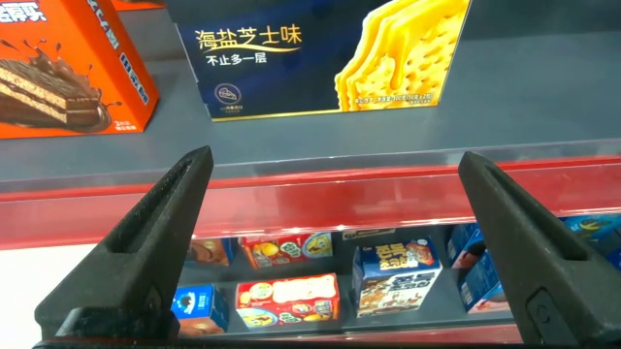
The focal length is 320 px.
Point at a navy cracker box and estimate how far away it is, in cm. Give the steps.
Position in the image: (301, 57)
Edge pixels: (189, 60), (451, 60)
Apparent size = 451 - 189 = 262 px
Real size: about 20.1 cm
Distance = focal length * real size / apparent size = 320 * 20.1 / 262 = 24.5 cm
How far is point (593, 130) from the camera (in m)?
0.26
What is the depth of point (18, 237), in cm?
23.9
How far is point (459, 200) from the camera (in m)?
0.23
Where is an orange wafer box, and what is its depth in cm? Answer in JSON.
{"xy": [79, 90], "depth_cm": 24.2}
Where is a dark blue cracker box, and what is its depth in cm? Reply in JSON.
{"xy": [199, 308], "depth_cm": 50.5}
